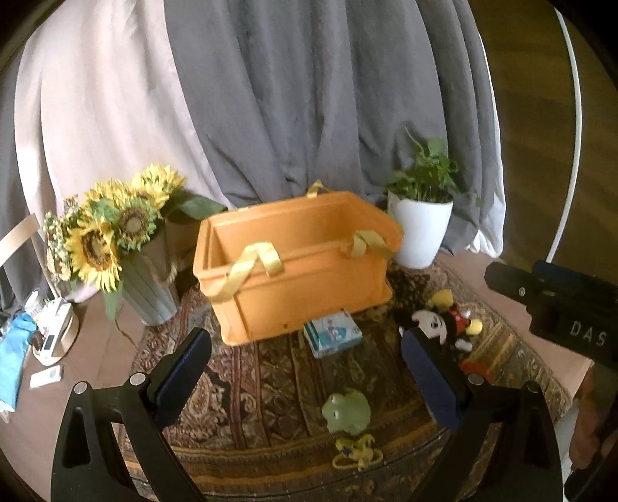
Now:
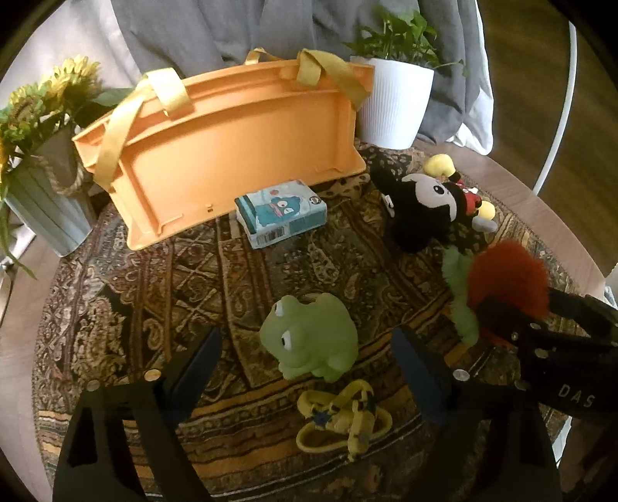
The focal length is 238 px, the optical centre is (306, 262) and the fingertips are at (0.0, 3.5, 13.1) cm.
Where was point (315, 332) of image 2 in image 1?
[349, 410]
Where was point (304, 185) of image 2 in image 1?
[349, 316]
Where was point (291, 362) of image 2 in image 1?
[335, 425]
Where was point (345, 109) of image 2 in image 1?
[380, 263]
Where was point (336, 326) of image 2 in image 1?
[360, 408]
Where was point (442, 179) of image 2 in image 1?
[442, 309]
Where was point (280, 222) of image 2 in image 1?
[333, 344]
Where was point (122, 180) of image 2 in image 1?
[229, 303]
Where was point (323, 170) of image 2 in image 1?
[362, 301]
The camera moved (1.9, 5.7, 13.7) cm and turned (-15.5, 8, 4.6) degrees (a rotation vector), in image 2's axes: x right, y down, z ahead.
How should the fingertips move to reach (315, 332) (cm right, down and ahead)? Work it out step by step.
Same point in image 1: (349, 410)
Lens distortion: too large to triangulate
Estimated depth ≈ 12.0 cm
Right of the camera ≈ 0.5 cm
Down from the camera ≈ 3.7 cm
From the fingertips = (right, down, depth) − fingertips = (0.5, 3.7, 12.0) − (0.0, 3.5, 13.1) = (0.5, 0.2, -1.1) cm
If I closed now, would that point be between the fingertips? yes
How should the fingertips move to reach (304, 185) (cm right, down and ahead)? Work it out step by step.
Same point in image 1: (349, 316)
Lens distortion: too large to triangulate
Estimated depth ≈ 22.1 cm
Right of the camera ≈ -0.2 cm
Down from the camera ≈ -7.4 cm
From the fingertips = (right, down, depth) − fingertips = (-0.2, -7.4, 22.1) − (0.0, 3.5, 13.1) = (-0.2, -10.9, 9.0) cm
If I closed now, would that point be between the fingertips? no
